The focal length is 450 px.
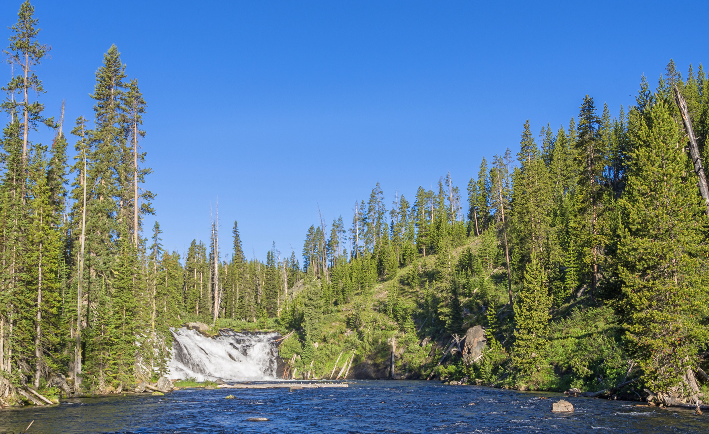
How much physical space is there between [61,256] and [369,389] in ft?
105

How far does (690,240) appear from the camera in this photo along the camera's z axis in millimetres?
25047

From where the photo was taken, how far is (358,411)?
29.2 metres

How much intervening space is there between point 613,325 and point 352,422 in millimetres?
24776

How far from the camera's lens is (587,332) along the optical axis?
38719 millimetres

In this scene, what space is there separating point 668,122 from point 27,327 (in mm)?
42164

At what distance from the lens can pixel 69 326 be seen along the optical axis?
121 feet

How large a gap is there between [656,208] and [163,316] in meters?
44.2

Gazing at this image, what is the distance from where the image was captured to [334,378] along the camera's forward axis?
2657 inches

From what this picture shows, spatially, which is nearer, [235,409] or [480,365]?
[235,409]

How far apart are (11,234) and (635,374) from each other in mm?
40878

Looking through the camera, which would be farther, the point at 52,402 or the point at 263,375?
the point at 263,375

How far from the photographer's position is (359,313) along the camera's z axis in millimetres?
77125

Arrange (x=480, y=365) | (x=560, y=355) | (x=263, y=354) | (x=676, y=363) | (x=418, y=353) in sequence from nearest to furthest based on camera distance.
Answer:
(x=676, y=363) → (x=560, y=355) → (x=480, y=365) → (x=418, y=353) → (x=263, y=354)

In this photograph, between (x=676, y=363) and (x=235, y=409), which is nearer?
(x=676, y=363)

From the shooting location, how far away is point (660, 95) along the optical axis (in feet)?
104

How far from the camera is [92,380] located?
3741 cm

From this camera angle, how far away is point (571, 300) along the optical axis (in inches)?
1909

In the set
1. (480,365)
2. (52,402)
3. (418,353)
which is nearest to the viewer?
(52,402)

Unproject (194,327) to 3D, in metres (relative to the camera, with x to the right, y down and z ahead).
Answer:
(-25.46, 17.60, 71.94)

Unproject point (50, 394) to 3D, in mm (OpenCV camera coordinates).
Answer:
(-20511, 11978, 30438)

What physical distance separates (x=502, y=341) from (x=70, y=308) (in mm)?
41330

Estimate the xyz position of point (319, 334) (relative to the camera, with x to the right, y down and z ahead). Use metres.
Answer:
(-5.58, 19.05, 72.81)
